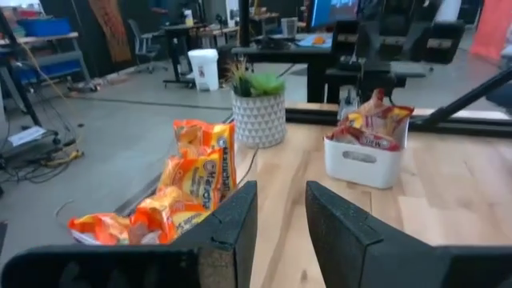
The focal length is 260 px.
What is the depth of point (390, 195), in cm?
44.7
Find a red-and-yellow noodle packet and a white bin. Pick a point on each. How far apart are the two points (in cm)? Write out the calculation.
Red-and-yellow noodle packet: pixel (190, 173), depth ≈ 40.4 cm
White bin: pixel (203, 57), depth ≈ 402.9 cm
Difference across the image ≈ 161.6 cm
Depth difference = 402.9 − 40.4 = 362.5 cm
Straight-line distance = √(difference across the image² + depth difference²) = √(161.6² + 362.5²) = 396.9 cm
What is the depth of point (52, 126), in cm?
320.7
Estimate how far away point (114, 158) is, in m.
2.502
